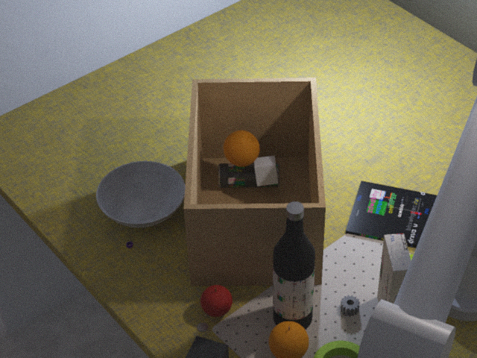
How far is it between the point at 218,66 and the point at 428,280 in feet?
4.003

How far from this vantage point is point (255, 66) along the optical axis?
248.8 centimetres

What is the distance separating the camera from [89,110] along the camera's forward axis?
2.381 meters

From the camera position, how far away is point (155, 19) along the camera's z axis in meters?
2.530

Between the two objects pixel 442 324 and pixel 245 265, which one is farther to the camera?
pixel 245 265

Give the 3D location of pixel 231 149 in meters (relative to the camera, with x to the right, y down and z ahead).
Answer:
(-0.015, -0.061, 2.063)

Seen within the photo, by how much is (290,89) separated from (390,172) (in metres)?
0.303

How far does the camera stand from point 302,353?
1.814 m

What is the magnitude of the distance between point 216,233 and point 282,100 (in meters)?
0.392

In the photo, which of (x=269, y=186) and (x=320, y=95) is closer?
(x=269, y=186)

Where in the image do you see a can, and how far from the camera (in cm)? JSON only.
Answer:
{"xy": [241, 176], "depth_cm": 213.5}

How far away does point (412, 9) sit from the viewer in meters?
2.620

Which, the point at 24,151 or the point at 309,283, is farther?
the point at 24,151

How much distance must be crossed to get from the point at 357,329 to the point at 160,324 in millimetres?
377

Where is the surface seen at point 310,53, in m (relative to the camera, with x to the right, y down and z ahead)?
(0.182, -0.318, 2.520)

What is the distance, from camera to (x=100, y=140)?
2301mm

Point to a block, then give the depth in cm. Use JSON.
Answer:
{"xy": [265, 171], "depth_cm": 207.9}

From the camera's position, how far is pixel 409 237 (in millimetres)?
2049

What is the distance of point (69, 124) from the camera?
2.344 m
